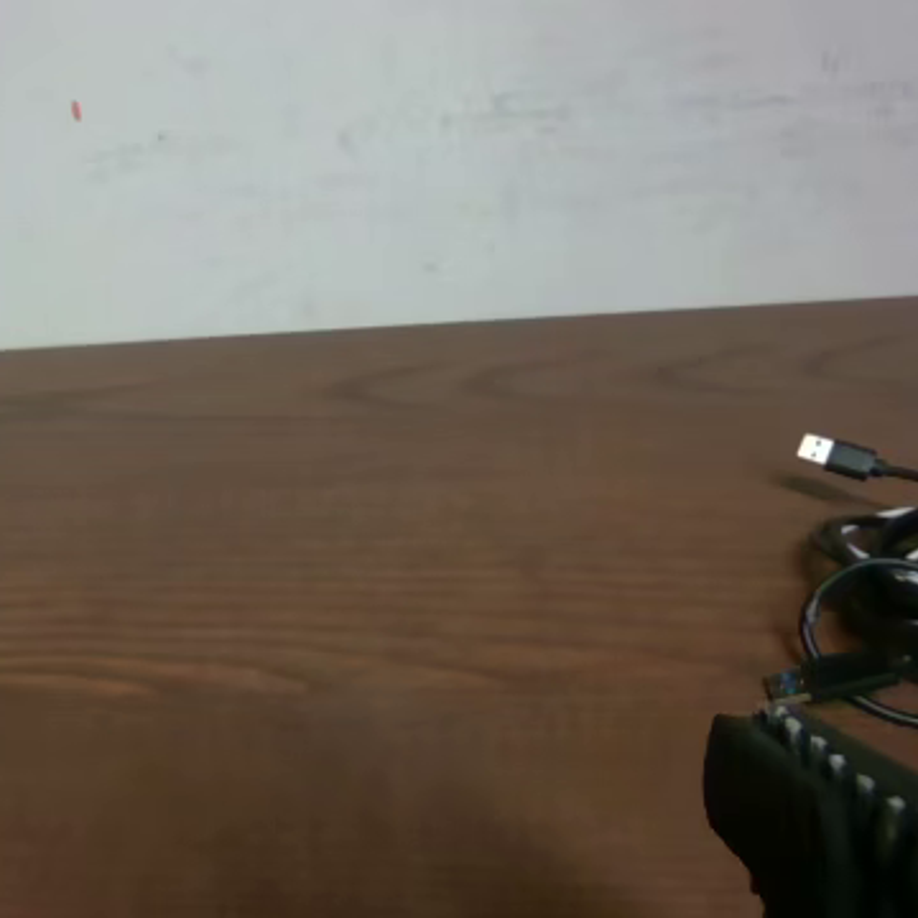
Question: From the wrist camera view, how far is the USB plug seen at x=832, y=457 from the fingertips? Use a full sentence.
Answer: The separation between the fingertips and the USB plug seen at x=832, y=457 measures 35.6 cm.

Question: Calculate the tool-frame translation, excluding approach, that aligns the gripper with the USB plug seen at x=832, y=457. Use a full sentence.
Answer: The in-plane displacement from the gripper axis to the USB plug seen at x=832, y=457 amounts to 22.3 cm right and 9.0 cm down.

